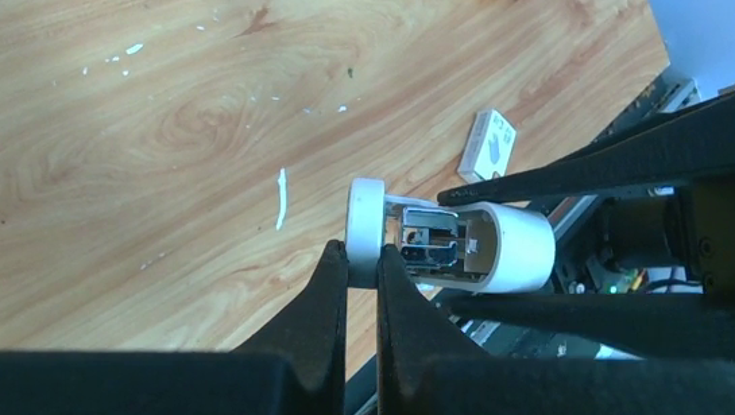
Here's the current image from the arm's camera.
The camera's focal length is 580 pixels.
Which object lies further away from the lens, the stapler near x=455, y=245 or pixel x=180, y=23?
Answer:
pixel x=180, y=23
Please determine how far apart pixel x=469, y=132 and the stapler near x=455, y=245 are. Give it in inches. Digits only.
Answer:
11.8
Looking at this photo, what's the depth of pixel x=410, y=325, in inches? Digits only.
Answer:
3.6
Guess how far pixel x=337, y=68 is from the lens. Give it in inches. Digits only.
Answer:
14.0
Are the camera and pixel x=317, y=346 separated by more than 7 inches?
Answer:
No
Find the distance between pixel x=469, y=132 and the camera. Give it in inches. Digits only.
Answer:
16.9
